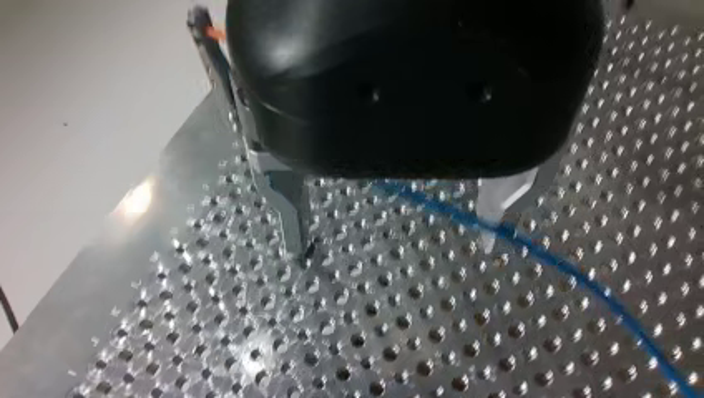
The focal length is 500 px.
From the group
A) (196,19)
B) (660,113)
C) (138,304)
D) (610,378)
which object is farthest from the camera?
(660,113)

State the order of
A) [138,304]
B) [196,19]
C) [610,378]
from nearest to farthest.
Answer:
[196,19]
[610,378]
[138,304]

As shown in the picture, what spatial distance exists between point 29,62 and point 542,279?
453mm

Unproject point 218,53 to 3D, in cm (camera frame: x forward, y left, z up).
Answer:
(19.6, 5.3, 6.1)

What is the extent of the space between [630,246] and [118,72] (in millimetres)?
409

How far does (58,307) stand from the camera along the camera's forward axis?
0.312 metres

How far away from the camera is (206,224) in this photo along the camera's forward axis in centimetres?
33.8

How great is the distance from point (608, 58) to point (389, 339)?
0.284 metres

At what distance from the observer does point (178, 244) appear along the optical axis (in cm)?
33.1

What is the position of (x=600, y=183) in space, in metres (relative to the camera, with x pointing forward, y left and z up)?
(0.336, -0.161, 0.018)

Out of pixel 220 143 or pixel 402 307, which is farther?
pixel 220 143

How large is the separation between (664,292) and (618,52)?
205 mm

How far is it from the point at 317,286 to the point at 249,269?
4.5 cm

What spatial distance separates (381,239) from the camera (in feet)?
1.059

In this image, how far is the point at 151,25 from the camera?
458 mm

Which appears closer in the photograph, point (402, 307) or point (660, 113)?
point (402, 307)

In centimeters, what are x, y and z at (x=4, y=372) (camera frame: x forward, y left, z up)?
(29.1, 20.4, -9.4)

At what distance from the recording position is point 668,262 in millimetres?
302

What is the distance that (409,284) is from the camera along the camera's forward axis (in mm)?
305

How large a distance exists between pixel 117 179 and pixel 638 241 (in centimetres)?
35.4

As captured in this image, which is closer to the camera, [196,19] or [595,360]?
[196,19]

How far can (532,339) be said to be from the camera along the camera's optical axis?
11.18 inches

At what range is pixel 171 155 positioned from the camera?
14.67 inches
